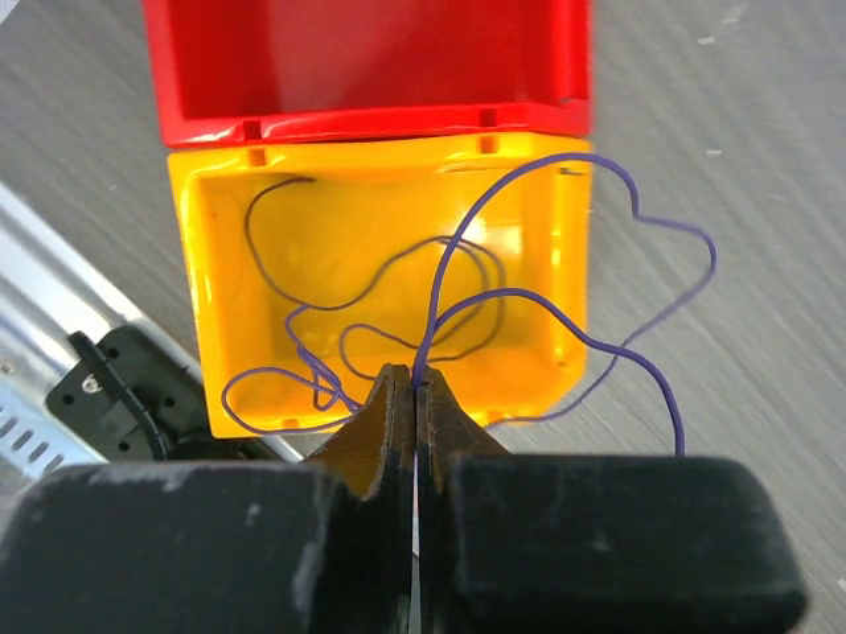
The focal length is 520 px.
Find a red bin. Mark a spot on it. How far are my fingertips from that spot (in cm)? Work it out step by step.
Where the fingertips would meet: at (412, 383), depth ≈ 14.9 cm
Red bin: at (247, 71), depth ≈ 25.5 cm
Forward = object depth − fingertip depth = 25.5 − 14.9 = 10.6 cm
Right of the fingertips ≈ -8.4 cm
Down from the fingertips ≈ -14.1 cm
Straight-line distance = √(forward² + right² + down²) = √(10.6² + (-8.4)² + (-14.1)²) = 19.5 cm
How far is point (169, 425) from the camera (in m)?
0.303
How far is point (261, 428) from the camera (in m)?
0.223
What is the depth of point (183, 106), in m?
0.190
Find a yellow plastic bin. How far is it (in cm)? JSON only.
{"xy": [380, 197], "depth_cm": 27.1}
